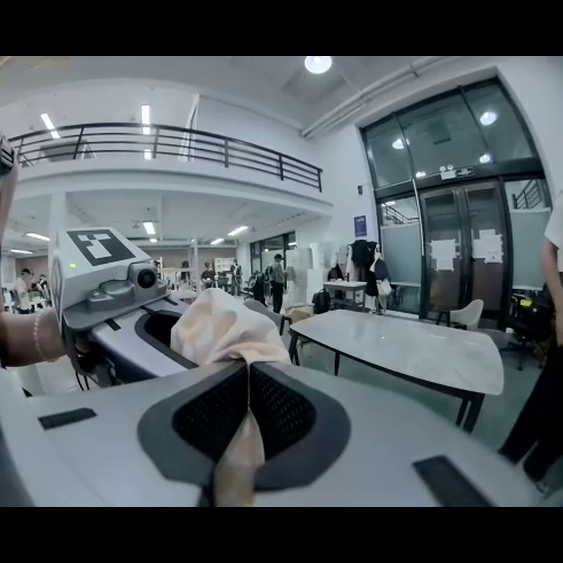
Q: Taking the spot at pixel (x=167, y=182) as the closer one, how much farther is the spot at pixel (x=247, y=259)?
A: 382 cm.
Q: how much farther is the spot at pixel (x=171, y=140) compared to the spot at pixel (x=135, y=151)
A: 34 cm.
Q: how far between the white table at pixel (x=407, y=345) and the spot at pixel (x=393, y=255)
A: 340 cm.
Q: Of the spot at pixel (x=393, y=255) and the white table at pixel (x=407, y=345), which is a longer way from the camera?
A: The spot at pixel (x=393, y=255).
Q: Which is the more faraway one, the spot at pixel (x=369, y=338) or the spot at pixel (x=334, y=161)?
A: The spot at pixel (x=334, y=161).
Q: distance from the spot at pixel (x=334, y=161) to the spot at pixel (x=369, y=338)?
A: 454 cm.
